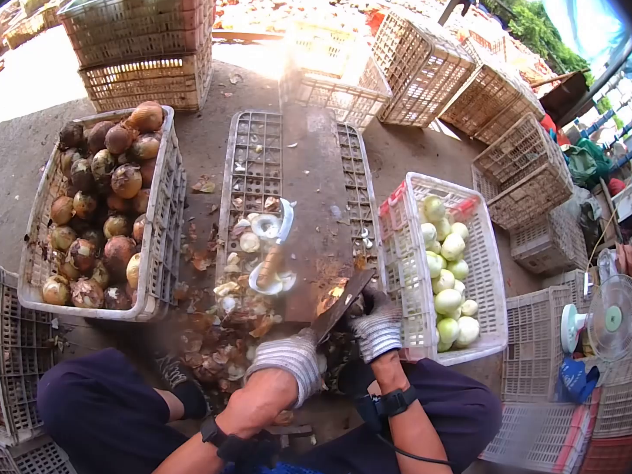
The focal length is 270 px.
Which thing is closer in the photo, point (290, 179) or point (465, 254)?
point (290, 179)

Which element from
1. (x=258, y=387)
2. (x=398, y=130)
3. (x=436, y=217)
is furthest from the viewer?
(x=398, y=130)

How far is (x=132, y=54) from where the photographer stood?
22.67 inches

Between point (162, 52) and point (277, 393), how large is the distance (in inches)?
38.24

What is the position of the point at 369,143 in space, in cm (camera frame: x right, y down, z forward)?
(23.6, -39.5, 108.2)

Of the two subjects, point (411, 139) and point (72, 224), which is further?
point (411, 139)

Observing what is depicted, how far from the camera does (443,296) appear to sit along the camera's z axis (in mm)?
685

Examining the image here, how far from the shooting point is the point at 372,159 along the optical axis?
3.468 ft

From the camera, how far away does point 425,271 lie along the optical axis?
595 mm

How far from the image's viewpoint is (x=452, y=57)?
2.552 ft

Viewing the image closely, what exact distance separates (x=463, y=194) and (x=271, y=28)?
1.35m

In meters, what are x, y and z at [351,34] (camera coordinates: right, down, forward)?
(0.200, -0.942, 0.978)

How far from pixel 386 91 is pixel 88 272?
41.93 inches

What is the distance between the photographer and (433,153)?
3.977 ft

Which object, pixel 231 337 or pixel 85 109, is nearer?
pixel 231 337

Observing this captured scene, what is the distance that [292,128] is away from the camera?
599 mm

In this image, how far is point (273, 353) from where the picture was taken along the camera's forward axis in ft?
1.01

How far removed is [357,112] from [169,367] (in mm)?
1006

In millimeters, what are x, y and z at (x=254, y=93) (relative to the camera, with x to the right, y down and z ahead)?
(-248, -629, 1023)

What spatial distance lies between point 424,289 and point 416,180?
30.7 cm

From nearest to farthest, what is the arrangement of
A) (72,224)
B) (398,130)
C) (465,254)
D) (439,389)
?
(439,389)
(72,224)
(465,254)
(398,130)

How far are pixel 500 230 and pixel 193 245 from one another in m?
1.47

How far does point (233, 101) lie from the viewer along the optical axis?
3.192 feet
